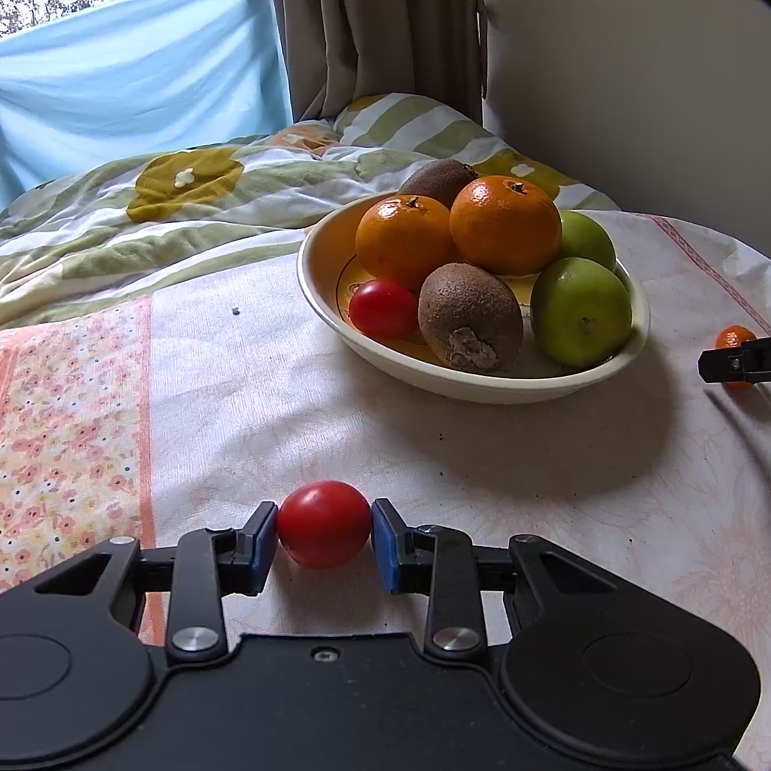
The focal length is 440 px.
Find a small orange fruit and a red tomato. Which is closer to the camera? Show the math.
Small orange fruit: at (505, 223), depth ≈ 18.2 cm
Red tomato: at (324, 520), depth ≈ 13.5 cm
Depths: 13.5 < 18.2
Closer to the camera: red tomato
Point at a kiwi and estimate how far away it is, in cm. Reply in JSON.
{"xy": [469, 314], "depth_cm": 17.8}
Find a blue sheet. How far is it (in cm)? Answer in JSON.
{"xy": [123, 79], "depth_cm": 98.2}
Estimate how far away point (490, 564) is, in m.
0.09
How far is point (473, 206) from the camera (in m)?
0.19
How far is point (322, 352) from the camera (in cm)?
23.4
